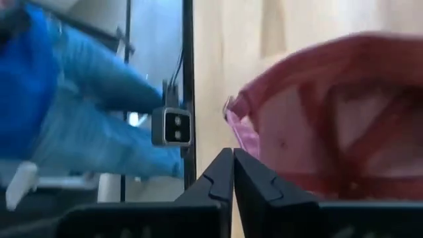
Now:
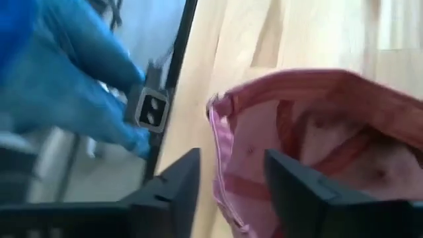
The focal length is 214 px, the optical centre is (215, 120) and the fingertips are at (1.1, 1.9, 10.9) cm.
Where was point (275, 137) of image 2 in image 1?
[305, 124]
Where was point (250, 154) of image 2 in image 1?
[283, 148]
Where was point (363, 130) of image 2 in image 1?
[401, 94]
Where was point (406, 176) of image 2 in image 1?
out of view
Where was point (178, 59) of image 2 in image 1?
[189, 70]
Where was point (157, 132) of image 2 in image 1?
[188, 146]
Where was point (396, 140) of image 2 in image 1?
out of view
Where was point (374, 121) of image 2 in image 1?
[414, 80]
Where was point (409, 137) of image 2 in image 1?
out of view
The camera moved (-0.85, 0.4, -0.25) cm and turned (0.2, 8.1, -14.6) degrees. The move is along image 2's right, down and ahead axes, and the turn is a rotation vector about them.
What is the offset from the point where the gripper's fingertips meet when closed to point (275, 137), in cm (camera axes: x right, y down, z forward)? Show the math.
In image 1: (305, 124)
Lens distortion: small
Without the rotation = (305, 124) rotated by (-0.2, -8.1, 14.6) degrees = (268, 142)
Disparity in x = 268 - 275 = -7 px, too small to triangulate
Depth ~ 21.3 cm
Right of the camera = (x - centre x) * depth / focal length = (275 - 215) * 21.3 / 214 = 6.0 cm
Down from the camera = (y - centre y) * depth / focal length = (137 - 120) * 21.3 / 214 = 1.7 cm
Offset = (right, down, depth) - fingertips = (6.0, 1.7, 21.3) - (1.1, 1.9, 10.9) = (4.9, -0.2, 10.4) cm
Would closing now pinch that exact spot? no
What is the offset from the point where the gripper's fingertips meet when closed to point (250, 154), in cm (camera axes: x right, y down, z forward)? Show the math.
In image 1: (283, 148)
Lens distortion: small
Without the rotation = (283, 148) rotated by (-0.2, -8.1, 14.6) degrees = (242, 160)
Disparity in x = 242 - 250 = -8 px, too small to triangulate
Depth ~ 21.6 cm
Right of the camera = (x - centre x) * depth / focal length = (250 - 215) * 21.6 / 214 = 3.5 cm
Down from the camera = (y - centre y) * depth / focal length = (154 - 120) * 21.6 / 214 = 3.4 cm
Offset = (right, down, depth) - fingertips = (3.5, 3.4, 21.6) - (1.1, 1.9, 10.9) = (2.4, 1.5, 10.7) cm
Would closing now pinch that exact spot? no
